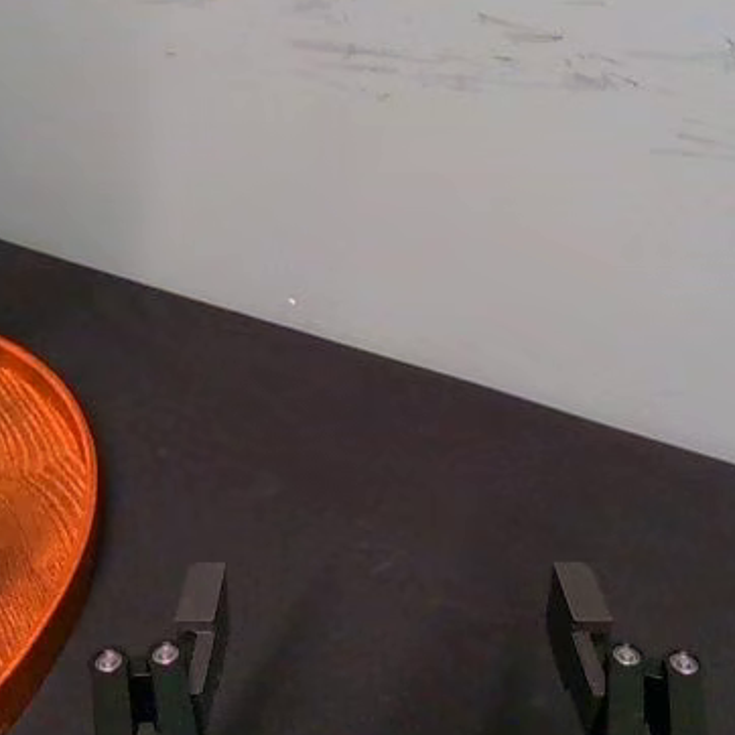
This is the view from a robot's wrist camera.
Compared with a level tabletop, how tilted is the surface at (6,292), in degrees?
0 degrees
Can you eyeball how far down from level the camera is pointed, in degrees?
31 degrees
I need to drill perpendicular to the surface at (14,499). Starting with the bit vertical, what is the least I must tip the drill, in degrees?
2 degrees
